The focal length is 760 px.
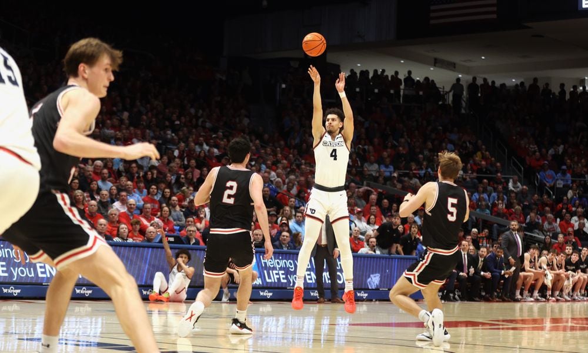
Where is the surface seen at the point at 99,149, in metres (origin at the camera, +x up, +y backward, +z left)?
(0.14, -4.05, 1.03)

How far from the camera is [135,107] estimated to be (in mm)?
21375

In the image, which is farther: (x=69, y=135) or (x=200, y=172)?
(x=200, y=172)

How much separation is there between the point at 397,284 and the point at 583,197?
64.7ft

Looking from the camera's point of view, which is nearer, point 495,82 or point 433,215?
point 433,215

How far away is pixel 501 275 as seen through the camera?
19.9 meters

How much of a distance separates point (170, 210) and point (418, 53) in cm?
1766

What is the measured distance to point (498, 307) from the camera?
1619cm

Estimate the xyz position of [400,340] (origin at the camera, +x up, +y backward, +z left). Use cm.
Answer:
(-172, -802, -112)

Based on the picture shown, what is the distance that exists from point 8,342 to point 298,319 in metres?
4.77

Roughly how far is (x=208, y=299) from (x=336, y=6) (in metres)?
21.2

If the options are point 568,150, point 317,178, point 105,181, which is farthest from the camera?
point 568,150

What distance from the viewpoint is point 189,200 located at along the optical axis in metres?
16.4

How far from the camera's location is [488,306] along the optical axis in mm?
16297

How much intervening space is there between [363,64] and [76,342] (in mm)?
27080

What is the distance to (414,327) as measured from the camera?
1008cm

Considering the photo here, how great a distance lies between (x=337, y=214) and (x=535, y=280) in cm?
1318

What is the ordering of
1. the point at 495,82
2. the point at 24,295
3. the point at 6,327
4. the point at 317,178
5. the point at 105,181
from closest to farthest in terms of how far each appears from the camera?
the point at 6,327
the point at 317,178
the point at 24,295
the point at 105,181
the point at 495,82

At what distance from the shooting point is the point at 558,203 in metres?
26.8

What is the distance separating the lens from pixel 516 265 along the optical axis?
1997 centimetres

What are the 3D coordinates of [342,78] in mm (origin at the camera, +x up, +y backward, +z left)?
(1252, -9781, -620)

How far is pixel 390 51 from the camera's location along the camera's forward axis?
30.3 meters

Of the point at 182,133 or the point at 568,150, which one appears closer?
the point at 182,133
